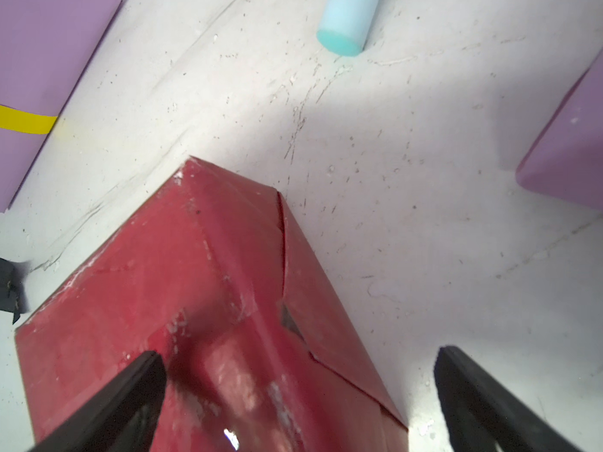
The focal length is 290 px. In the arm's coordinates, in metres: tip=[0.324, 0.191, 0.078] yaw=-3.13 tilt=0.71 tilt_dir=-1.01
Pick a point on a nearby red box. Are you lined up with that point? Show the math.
Nearby red box: pixel (200, 283)
Spot straight below the gripper: (298, 364)
Error right in the image ≈ -0.029 m
Error up in the image ≈ 0.024 m
Image right, in the arm's axes = (cos(yaw), sin(yaw)) = (cos(-3.13), sin(-3.13)) = (-1.000, -0.012)
Image up, in the arm's axes = (-sin(yaw), cos(yaw)) = (0.012, -1.000)
Move = error right × image right + error up × image up = -0.029 × (-1.000, -0.012) + 0.024 × (0.012, -1.000) = (0.029, -0.024) m
Goal = tip + move = (0.324, 0.191) + (0.029, -0.024) = (0.353, 0.167) m
Distance to move = √(0.029² + (-0.024)²) = 0.038 m
Lined up (within 0.02 m)? 0.038 ≥ 0.02, so no
